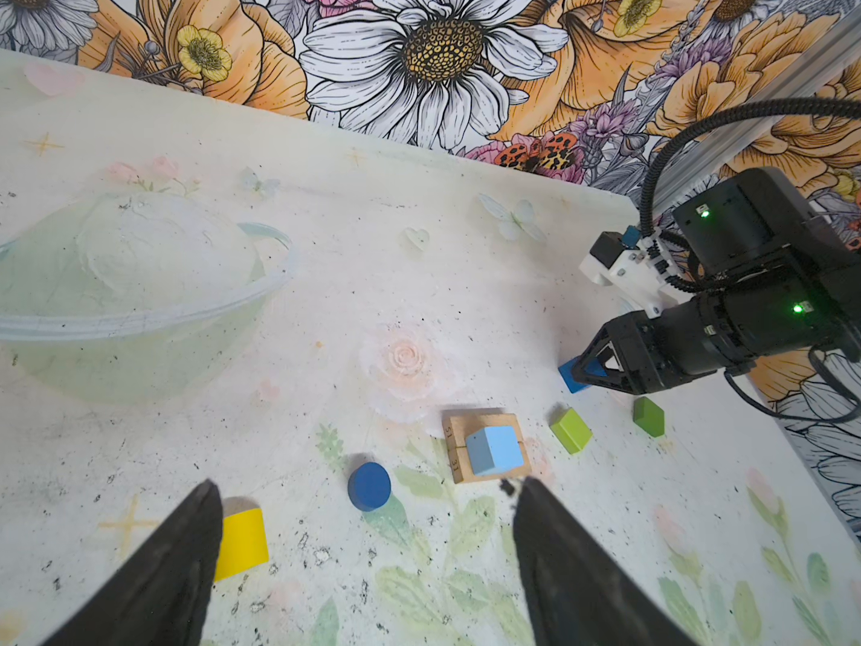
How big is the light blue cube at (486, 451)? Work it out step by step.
Real size ≈ 4.1 cm
Edges: (469, 456), (518, 444)
Apparent size = √((518 − 469)² + (456 − 444)²) = 50 px
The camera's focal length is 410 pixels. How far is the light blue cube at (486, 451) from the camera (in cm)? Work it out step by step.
Distance = focal length × real size / apparent size = 410 × 4.1 / 50 = 33.6 cm
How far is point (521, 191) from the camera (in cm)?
65.0
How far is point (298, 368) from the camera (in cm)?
35.1
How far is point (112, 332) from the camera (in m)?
0.311
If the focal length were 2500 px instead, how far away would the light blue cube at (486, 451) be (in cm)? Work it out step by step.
Distance = focal length × real size / apparent size = 2500 × 4.1 / 50 = 205.0 cm
